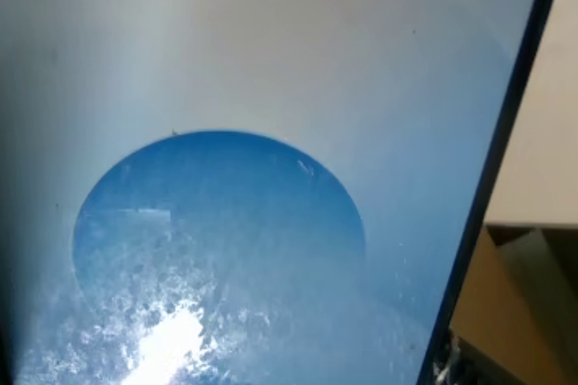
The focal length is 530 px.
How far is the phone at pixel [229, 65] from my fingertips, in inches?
2.2

